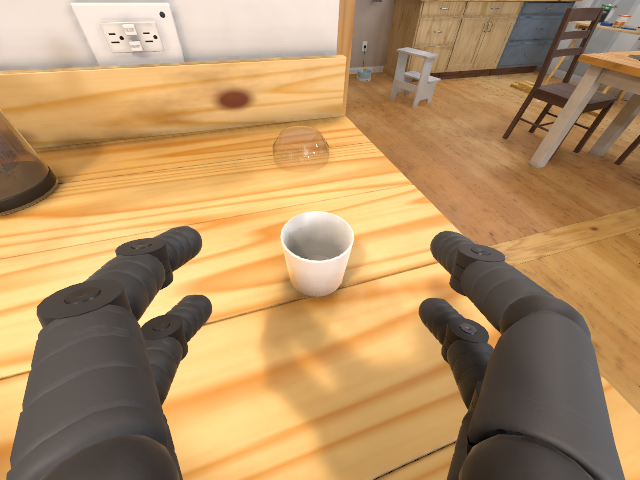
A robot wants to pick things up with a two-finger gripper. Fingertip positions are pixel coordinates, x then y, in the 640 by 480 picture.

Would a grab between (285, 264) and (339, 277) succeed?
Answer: No

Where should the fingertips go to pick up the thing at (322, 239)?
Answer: [[270, 257], [362, 260]]

